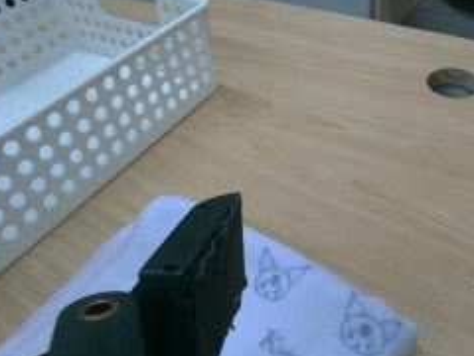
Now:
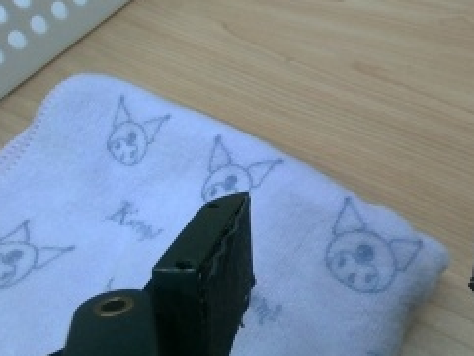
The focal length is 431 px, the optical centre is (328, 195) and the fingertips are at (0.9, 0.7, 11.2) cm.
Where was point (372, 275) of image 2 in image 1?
[370, 345]
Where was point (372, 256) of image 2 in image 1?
[370, 331]
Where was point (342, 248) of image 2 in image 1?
[351, 326]
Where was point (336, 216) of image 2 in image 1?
[347, 305]
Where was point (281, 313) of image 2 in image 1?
out of view
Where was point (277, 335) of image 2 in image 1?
out of view
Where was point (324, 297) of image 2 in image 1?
out of view
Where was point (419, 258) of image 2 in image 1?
[400, 333]
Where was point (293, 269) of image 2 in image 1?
[319, 340]
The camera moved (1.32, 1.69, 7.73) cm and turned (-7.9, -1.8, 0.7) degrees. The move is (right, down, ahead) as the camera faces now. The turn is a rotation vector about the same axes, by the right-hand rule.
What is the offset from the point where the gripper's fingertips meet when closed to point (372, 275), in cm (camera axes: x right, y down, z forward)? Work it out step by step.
Match in image 1: (370, 345)
Lens distortion: small
Without the rotation = (370, 345) rotated by (7.9, 1.8, -0.7) degrees = (383, 281)
Shift in x = 383 - 372 = 11 px
Pixels from centre = 383 - 328 = 55 px
Depth = (focal length * move right - pixels from centre * move ahead) / shift = (431 * 1.32 - 55 * 7.73) / 11 = (568.92 - 425.15) / 11 = 143.77 / 11 = 13.1 cm
Right of the camera = (x - centre x) * depth / focal length = (372 - 328) * 13.1 / 431 = 1.3 cm
Down from the camera = (y - centre y) * depth / focal length = (275 - 195) * 13.1 / 431 = 2.4 cm
Offset = (right, down, depth) - fingertips = (1.3, 2.4, 13.1) - (0.9, 0.7, 11.2) = (0.4, 1.7, 1.9) cm
Between the fingers? no
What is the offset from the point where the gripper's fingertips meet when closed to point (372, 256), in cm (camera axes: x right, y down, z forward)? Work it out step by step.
Match in image 1: (370, 331)
Lens distortion: small, but the shift is too small to rely on once the turn is undone
Depth by eye ~ 12.6 cm
Right of the camera = (x - centre x) * depth / focal length = (372 - 328) * 12.6 / 431 = 1.3 cm
Down from the camera = (y - centre y) * depth / focal length = (256 - 195) * 12.6 / 431 = 1.8 cm
Offset = (right, down, depth) - fingertips = (1.3, 1.8, 12.6) - (0.9, 0.7, 11.2) = (0.4, 1.1, 1.4) cm
Between the fingers? maybe
